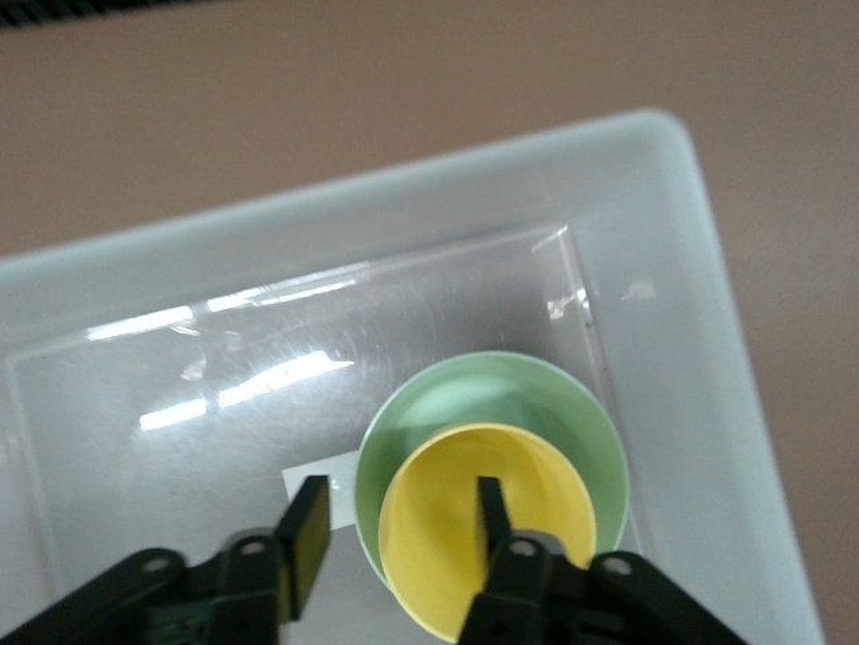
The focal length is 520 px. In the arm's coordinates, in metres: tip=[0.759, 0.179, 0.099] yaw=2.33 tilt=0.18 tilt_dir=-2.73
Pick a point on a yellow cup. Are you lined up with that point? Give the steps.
Yellow cup: pixel (440, 524)
Going straight down, the gripper lands at: (401, 490)
Error right in the picture ≈ 0.018 m
Error up in the picture ≈ -0.021 m
Picture right, in the arm's axes = (cos(yaw), sin(yaw)) = (cos(2.33), sin(2.33)) = (-0.688, 0.725)
Picture up, in the arm's axes = (-sin(yaw), cos(yaw)) = (-0.725, -0.688)
Move = error right × picture right + error up × picture up = 0.018 × (-0.688, 0.725) + (-0.021) × (-0.725, -0.688) = (0.003, 0.027) m
Target = tip + move = (0.759, 0.179) + (0.003, 0.027) = (0.762, 0.206) m
Distance to move = √(0.003² + 0.027²) = 0.027 m
Lined up (within 0.02 m)? 0.027 ≥ 0.02, so no
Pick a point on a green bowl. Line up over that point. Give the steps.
Green bowl: pixel (494, 390)
Going straight down, the gripper lands at: (401, 490)
Error right in the picture ≈ 0.047 m
Error up in the picture ≈ 0.038 m
Picture right, in the arm's axes = (cos(yaw), sin(yaw)) = (cos(2.33), sin(2.33)) = (-0.688, 0.725)
Picture up, in the arm's axes = (-sin(yaw), cos(yaw)) = (-0.725, -0.688)
Move = error right × picture right + error up × picture up = 0.047 × (-0.688, 0.725) + 0.038 × (-0.725, -0.688) = (-0.060, 0.008) m
Target = tip + move = (0.759, 0.179) + (-0.060, 0.008) = (0.699, 0.187) m
Distance to move = √((-0.060)² + 0.008²) = 0.061 m
Lined up to begin with (within 0.02 m)? 0.061 ≥ 0.02, so no
